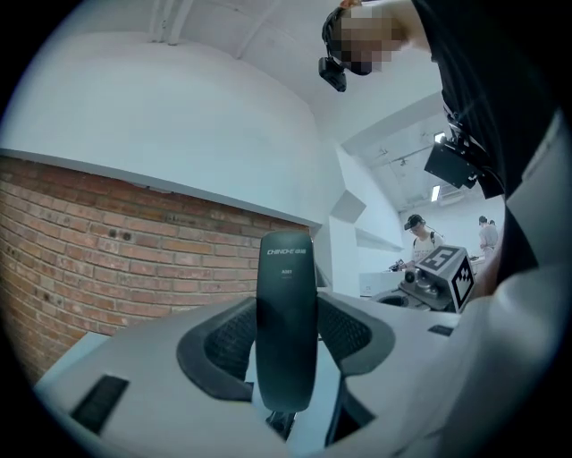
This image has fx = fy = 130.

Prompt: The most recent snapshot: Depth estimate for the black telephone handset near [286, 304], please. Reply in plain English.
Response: 0.094m, roughly.

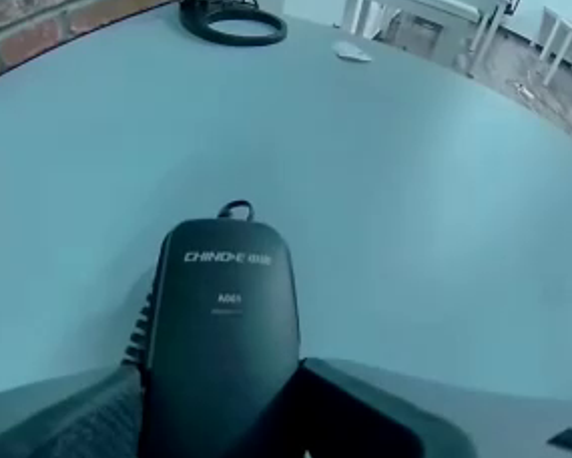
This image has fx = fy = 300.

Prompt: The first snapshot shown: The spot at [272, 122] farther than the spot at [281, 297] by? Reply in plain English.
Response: 0.733m behind.

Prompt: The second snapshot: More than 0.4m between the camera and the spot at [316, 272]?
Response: nope

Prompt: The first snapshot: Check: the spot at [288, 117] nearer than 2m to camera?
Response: yep

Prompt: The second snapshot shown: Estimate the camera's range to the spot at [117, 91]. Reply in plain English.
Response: I'd say 0.275m.

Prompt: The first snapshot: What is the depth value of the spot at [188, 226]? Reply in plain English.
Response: 0.531m, roughly.

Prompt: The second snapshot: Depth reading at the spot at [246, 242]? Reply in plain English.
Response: 0.109m or so.

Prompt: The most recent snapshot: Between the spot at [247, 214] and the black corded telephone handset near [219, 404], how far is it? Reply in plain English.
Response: I'd say 0.141m.

